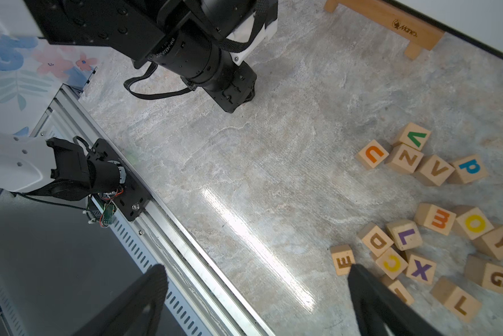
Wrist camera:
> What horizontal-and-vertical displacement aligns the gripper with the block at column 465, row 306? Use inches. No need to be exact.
10 in right, 7 in down
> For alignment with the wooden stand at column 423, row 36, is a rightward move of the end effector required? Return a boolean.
true
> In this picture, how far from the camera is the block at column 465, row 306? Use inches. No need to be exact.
about 9 in
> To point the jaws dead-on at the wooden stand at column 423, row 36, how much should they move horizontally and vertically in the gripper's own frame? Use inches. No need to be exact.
8 in right, 5 in up
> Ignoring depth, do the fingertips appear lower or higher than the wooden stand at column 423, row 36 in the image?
lower
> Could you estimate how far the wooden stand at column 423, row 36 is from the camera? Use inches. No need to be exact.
about 10 in
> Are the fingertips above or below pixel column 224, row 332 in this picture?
above
